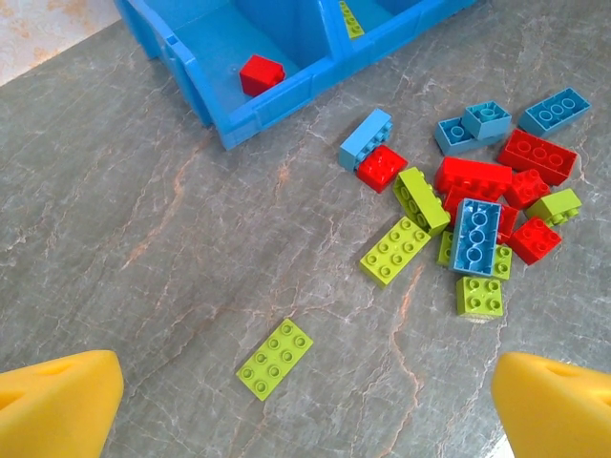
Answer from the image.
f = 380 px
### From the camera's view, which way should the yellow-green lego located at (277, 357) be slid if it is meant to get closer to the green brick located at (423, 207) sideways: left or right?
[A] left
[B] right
B

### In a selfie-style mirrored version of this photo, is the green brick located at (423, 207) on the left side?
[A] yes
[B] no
A

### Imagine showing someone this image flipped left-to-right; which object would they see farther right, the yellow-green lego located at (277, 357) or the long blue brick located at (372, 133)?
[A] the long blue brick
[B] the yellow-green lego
B

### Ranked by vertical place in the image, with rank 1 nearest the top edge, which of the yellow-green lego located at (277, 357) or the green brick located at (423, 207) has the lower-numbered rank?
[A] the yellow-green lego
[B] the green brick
B

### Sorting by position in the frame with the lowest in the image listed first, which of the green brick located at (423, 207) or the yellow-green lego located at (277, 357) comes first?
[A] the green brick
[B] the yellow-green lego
B

